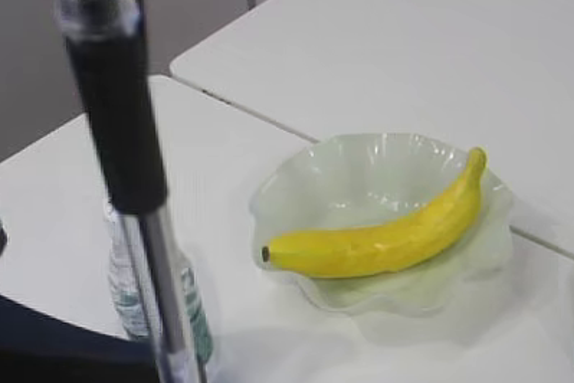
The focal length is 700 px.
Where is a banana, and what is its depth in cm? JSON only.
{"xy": [384, 233], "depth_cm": 60.0}
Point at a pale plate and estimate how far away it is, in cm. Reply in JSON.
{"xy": [297, 189], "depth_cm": 65.3}
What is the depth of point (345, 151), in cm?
66.7
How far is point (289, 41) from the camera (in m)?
0.931
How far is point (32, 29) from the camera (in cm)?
137.2
